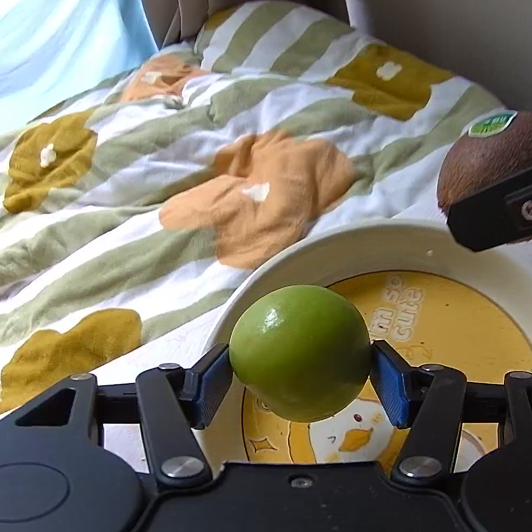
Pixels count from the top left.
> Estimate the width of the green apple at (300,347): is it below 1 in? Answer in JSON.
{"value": false}
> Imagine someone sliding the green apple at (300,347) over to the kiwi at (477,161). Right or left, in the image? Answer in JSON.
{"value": "right"}
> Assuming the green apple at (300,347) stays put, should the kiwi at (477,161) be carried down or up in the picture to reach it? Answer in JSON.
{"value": "down"}
